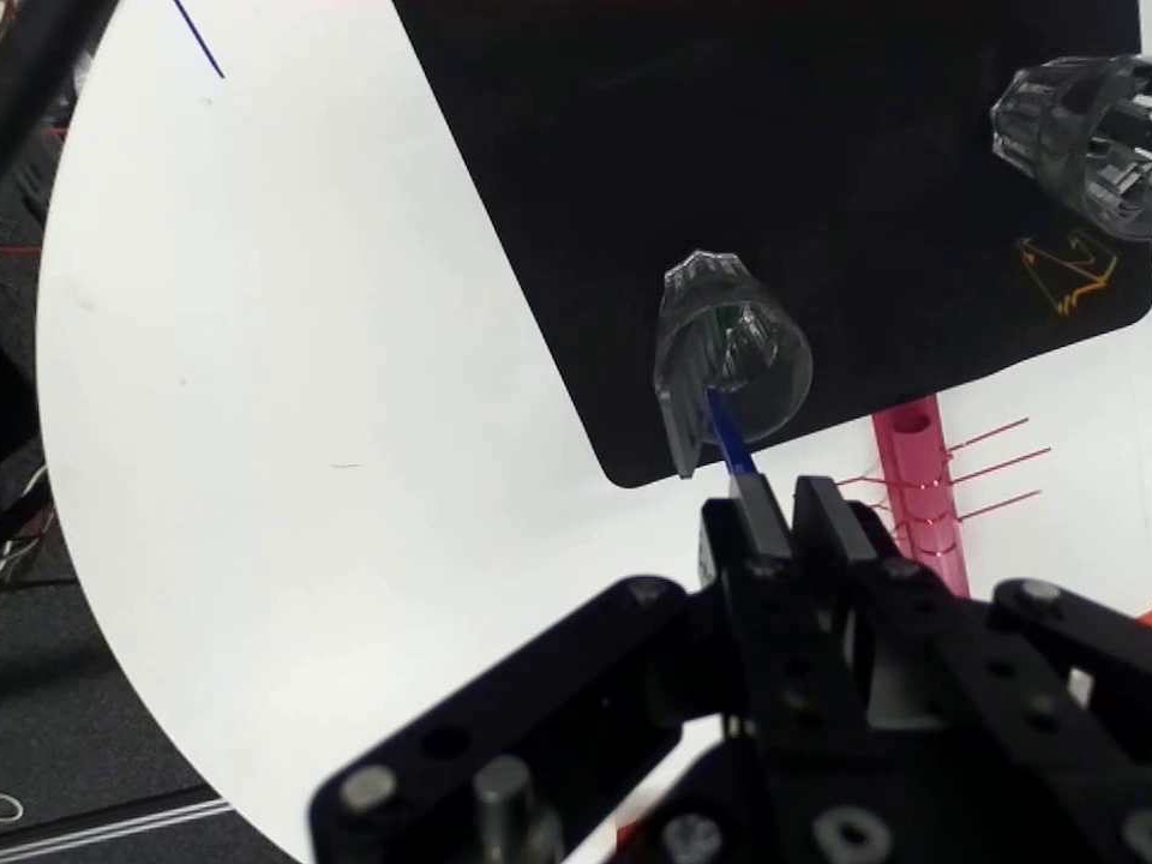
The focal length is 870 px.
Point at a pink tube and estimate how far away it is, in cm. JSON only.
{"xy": [910, 436], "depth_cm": 57.0}
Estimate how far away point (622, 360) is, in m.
0.56
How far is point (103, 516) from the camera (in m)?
0.60
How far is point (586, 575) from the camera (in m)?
0.64
